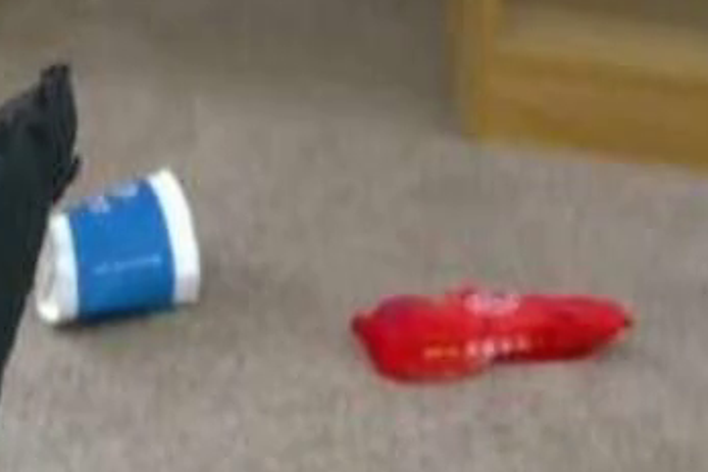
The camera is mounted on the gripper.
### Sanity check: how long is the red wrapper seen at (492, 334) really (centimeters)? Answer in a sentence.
That's around 22.3 cm.

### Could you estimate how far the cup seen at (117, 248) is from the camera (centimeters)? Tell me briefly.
Roughly 73.7 cm.

